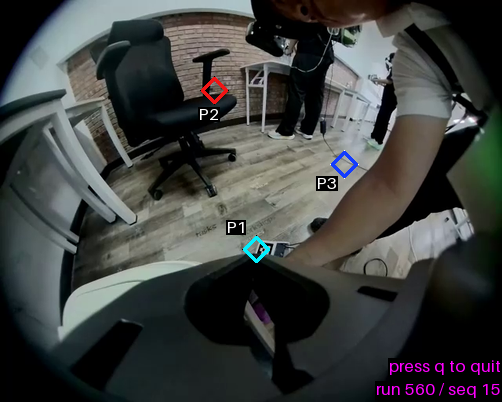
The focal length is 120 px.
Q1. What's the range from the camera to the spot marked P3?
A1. approx. 35.7 inches

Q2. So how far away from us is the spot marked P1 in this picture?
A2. approx. 18.8 inches

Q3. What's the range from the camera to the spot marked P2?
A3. approx. 42.2 inches

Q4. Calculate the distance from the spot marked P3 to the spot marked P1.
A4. approx. 42.6 inches

